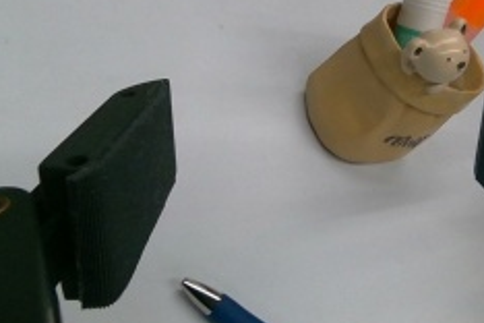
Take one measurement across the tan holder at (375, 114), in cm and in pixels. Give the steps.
True span ~ 7.0 cm
Edge pixels: (349, 41), (430, 133)
Apparent span = sqrt((430 - 349)**2 + (133 - 41)**2) = 123 px
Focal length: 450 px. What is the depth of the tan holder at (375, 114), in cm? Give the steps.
Distance = focal length * true span / apparent span = 450 * 7.0 / 123 = 25.6 cm
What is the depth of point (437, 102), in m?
0.237
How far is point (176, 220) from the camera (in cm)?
19.9
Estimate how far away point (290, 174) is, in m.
0.248
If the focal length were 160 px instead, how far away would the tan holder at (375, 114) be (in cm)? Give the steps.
Distance = focal length * true span / apparent span = 160 * 7.0 / 123 = 9.1 cm
